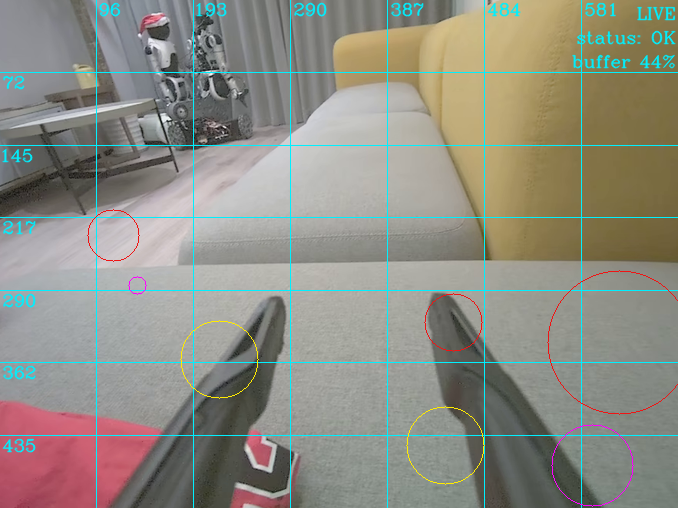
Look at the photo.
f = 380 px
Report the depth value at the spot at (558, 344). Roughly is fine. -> approximately 1 foot
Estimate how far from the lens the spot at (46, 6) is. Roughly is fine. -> approximately 9 feet
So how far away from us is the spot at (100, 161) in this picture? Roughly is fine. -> approximately 10 feet
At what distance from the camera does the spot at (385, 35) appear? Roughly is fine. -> approximately 9 feet
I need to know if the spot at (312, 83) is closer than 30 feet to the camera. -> yes
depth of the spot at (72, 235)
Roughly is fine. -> approximately 6 feet
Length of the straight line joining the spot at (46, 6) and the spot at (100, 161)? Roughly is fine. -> approximately 4 feet
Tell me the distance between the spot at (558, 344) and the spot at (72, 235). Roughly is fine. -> approximately 7 feet
